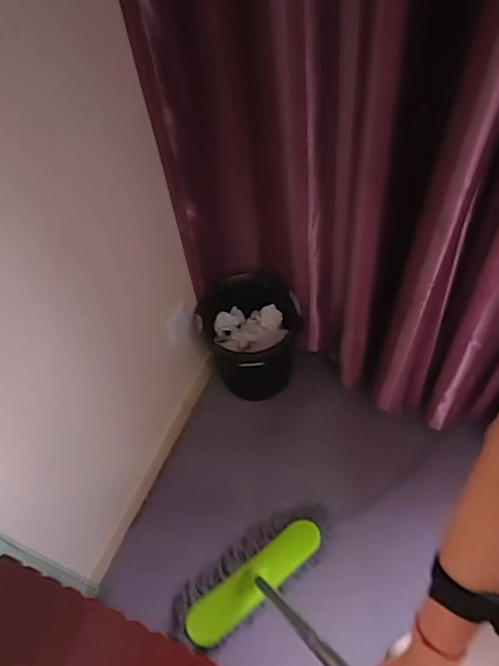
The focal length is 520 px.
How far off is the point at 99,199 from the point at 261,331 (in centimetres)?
56.8

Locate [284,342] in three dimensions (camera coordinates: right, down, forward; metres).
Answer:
(0.096, 0.025, 1.412)

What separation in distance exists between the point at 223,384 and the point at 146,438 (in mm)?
279

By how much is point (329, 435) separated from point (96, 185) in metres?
0.971

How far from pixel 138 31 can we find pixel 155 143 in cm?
24.5

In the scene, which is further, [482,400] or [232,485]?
[232,485]

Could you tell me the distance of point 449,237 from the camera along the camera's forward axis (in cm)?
89.6

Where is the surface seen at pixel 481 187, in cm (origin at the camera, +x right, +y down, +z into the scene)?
(36.0, -22.5, 80.8)

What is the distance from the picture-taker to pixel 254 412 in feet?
5.190

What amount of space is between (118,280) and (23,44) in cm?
58.4

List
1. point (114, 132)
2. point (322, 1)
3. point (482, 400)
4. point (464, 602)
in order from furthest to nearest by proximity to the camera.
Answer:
point (482, 400) → point (114, 132) → point (322, 1) → point (464, 602)

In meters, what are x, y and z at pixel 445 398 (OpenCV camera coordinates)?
(0.485, 0.162, 1.287)

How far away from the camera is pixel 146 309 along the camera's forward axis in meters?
1.465

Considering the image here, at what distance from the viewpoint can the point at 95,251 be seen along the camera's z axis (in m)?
1.371

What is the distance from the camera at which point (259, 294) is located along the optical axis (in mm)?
1540

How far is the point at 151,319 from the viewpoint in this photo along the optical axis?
1.479m

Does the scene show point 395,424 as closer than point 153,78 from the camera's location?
No

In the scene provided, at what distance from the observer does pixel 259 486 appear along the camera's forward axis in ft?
5.223

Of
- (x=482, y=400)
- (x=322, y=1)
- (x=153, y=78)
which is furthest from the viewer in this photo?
(x=482, y=400)

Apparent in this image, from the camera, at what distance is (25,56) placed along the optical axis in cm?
102.8

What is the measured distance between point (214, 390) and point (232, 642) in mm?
648

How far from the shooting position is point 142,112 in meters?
1.045

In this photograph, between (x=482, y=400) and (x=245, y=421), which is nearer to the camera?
(x=482, y=400)
